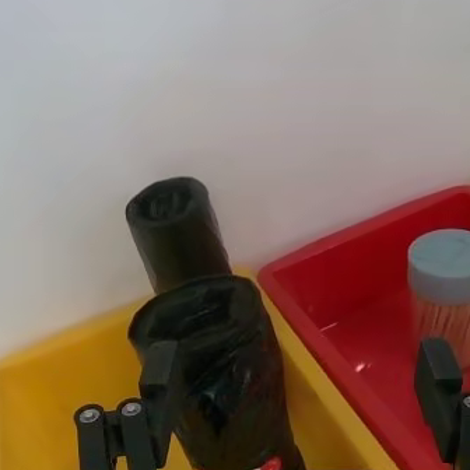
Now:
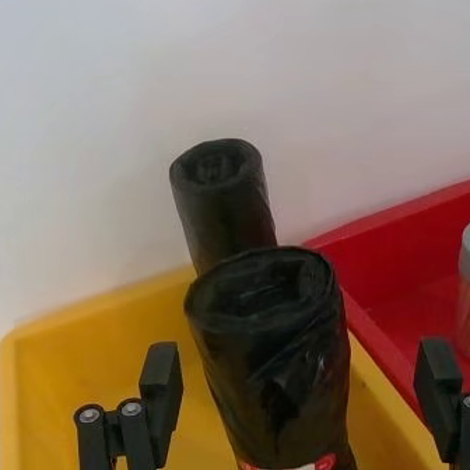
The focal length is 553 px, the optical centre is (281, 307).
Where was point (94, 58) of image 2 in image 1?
[54, 111]
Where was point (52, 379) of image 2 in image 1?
[33, 406]
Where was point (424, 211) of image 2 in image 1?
[377, 230]
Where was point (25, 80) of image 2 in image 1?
out of view
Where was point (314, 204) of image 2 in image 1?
[271, 230]
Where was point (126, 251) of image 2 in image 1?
[96, 282]
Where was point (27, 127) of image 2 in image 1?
out of view
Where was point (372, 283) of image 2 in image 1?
[334, 299]
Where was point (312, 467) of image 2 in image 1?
out of view
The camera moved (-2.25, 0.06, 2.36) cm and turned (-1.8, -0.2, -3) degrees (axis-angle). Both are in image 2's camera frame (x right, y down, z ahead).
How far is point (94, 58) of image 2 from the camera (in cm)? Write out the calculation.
Same point in image 1: (54, 111)
Lens distortion: small
With the camera's turn undone = (54, 111) rotated by (1.8, 0.2, 3) degrees = (65, 80)
Disparity in x = 65 - 94 = -29 px
Pixels from centre = 65 - 281 = -216 px
Depth = (focal length * move right - pixels from centre * move ahead) / disparity = (553 * (-2.25) - (-216) * 2.36) / (-29) = (-1244.25 - (-509.76)) / (-29) = -734.49 / (-29) = 25.3 cm
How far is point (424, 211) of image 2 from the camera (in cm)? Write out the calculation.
Same point in image 1: (377, 230)
Lens distortion: small
With the camera's turn undone = (377, 230) rotated by (1.8, 0.2, 3) degrees = (384, 217)
Disparity in x = 384 - 424 = -40 px
Pixels from centre = 384 - 281 = 103 px
Depth = (focal length * move right - pixels from centre * move ahead) / disparity = (553 * (-2.25) - 103 * 2.36) / (-40) = (-1244.25 - 243.08) / (-40) = -1487.33 / (-40) = 37.2 cm
